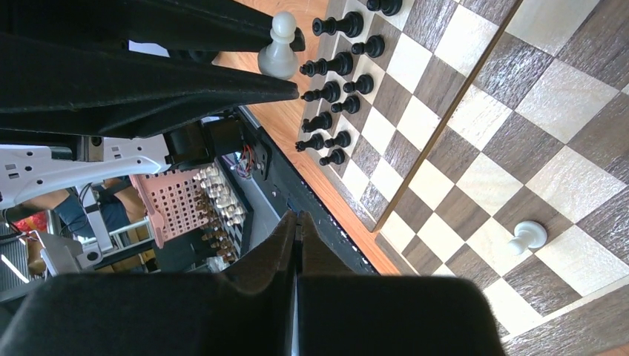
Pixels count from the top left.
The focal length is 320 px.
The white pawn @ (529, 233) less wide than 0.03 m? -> Yes
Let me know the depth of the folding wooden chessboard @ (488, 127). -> 0.186 m
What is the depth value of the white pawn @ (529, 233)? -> 0.177 m
